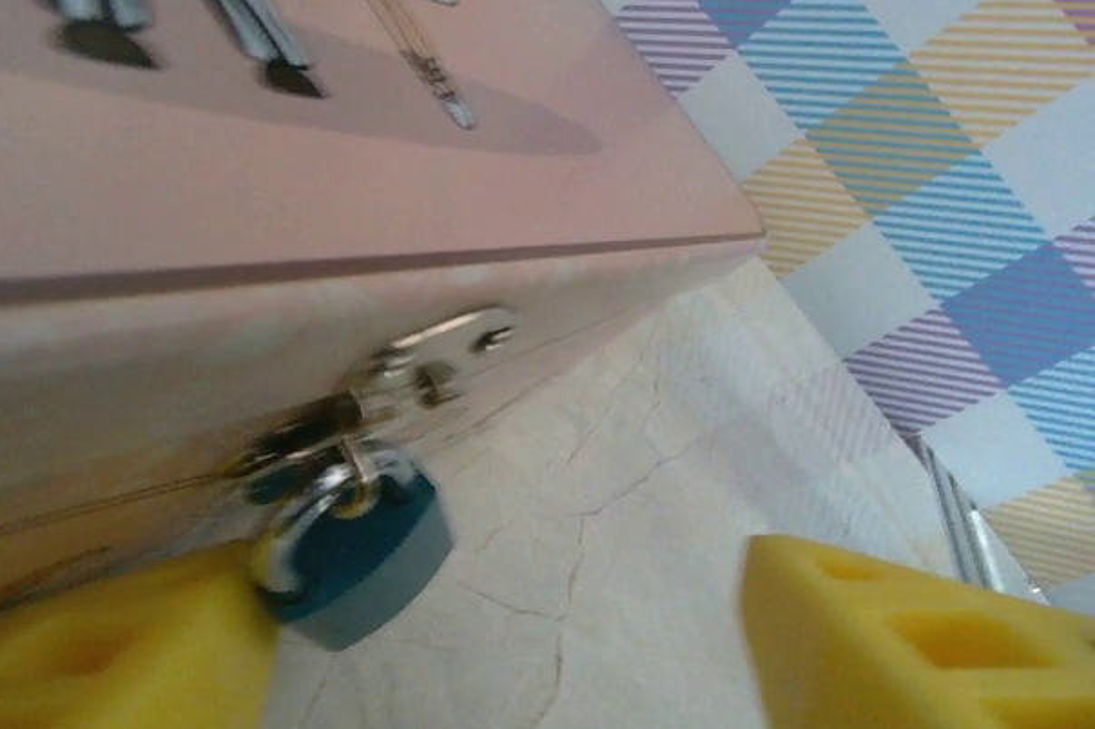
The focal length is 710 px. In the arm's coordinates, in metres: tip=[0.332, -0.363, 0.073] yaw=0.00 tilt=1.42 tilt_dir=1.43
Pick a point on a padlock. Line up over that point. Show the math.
Padlock: at (361, 535)
Spot straight below the gripper: (296, 702)
Offset right in the picture ≈ -0.020 m (measured parallel to the ground, though from here the point appears right of the landing spot)
Offset up in the picture ≈ 0.000 m
Picture right, in the arm's axes = (cos(yaw), sin(yaw)) = (cos(0.00), sin(0.00)) = (1.000, 0.000)
Picture up, in the arm's axes = (-sin(yaw), cos(yaw)) = (0.000, 1.000)
Move = offset right × picture right + offset up × picture up = -0.020 × (1.000, 0.000) + 0.000 × (0.000, 1.000) = (-0.020, 0.000) m
Target = tip + move = (0.332, -0.363) + (-0.020, 0.000) = (0.312, -0.363) m
Length of the move = √((-0.020)² + 0.000²) = 0.02000 m
Lined up before the move (within 0.02 m)? 0.02000 ≥ 0.02, so no
